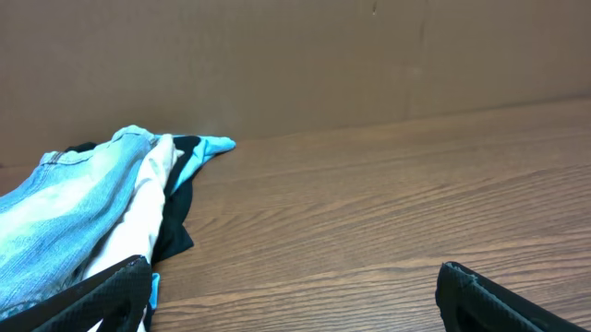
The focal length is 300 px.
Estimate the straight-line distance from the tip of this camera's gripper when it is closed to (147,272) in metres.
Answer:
0.05

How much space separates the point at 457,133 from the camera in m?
0.58

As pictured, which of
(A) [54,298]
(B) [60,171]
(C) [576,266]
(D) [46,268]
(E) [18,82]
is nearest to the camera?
(A) [54,298]

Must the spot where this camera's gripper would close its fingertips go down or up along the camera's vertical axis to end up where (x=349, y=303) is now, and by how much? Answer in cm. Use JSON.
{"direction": "down", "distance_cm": 9.3}

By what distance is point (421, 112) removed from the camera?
0.66 meters

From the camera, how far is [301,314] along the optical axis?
270 mm

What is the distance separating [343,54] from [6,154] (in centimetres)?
66.2

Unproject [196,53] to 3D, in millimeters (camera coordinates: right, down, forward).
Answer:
(-175, -199, 519)

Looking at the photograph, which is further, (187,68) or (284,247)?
(187,68)

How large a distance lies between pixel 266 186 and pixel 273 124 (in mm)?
198

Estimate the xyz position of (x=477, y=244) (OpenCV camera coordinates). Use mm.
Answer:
(200, 86, 329)

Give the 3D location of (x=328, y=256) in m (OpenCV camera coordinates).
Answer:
(0.034, 0.099, 0.329)

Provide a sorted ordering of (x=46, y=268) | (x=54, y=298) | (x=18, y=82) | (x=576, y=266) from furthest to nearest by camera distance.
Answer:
(x=18, y=82), (x=576, y=266), (x=46, y=268), (x=54, y=298)

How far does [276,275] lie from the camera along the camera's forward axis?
310mm

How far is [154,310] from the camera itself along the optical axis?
11.07 inches

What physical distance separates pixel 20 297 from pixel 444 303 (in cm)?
26.7

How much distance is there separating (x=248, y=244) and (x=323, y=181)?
163 mm

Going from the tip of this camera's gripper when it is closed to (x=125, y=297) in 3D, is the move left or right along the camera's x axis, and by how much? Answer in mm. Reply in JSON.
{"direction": "left", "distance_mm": 46}

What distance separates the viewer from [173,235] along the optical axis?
1.132ft

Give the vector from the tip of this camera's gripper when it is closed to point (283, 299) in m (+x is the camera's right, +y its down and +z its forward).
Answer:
(-0.012, 0.092, 0.189)

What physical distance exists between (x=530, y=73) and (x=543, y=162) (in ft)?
1.02

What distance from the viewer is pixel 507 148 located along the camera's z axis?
518 mm

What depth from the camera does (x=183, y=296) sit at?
29.4 centimetres

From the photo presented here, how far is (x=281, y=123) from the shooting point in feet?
2.03

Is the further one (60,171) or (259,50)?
(259,50)

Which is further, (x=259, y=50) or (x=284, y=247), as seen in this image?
(x=259, y=50)

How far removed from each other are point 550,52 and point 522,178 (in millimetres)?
406
